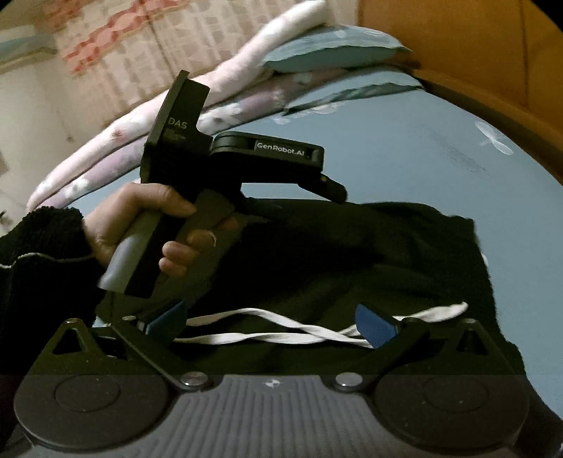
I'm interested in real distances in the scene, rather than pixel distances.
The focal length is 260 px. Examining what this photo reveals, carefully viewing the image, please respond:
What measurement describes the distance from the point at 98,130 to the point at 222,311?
298.6 centimetres

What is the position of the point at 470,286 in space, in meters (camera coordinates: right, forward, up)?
(0.148, 0.154, -0.034)

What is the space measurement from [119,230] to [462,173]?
399 mm

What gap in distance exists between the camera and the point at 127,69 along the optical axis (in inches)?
69.41

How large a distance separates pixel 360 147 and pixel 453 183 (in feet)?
0.60

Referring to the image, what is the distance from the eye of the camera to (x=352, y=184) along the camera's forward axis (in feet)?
1.12

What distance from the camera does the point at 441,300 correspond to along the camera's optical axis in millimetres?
164

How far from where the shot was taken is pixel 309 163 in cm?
17.2

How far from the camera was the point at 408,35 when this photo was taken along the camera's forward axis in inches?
21.67

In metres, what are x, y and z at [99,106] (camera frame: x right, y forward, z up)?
(-1.825, 1.996, 1.396)

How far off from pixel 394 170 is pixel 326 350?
0.903ft

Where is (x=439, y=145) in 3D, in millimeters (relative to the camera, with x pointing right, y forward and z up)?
(272, 347, 157)

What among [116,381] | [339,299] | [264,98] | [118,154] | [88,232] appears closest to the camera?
[116,381]

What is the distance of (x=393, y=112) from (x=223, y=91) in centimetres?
52.1

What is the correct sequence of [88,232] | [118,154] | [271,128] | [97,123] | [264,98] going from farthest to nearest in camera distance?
1. [97,123]
2. [118,154]
3. [264,98]
4. [271,128]
5. [88,232]

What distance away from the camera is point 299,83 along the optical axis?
70.4cm

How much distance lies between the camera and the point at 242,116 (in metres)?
0.77

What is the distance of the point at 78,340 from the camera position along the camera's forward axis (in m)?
0.07

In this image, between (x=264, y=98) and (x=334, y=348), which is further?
(x=264, y=98)

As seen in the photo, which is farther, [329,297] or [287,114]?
[287,114]

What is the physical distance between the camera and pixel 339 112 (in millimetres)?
590

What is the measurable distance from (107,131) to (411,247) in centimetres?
112.2

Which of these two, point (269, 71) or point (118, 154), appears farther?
point (118, 154)
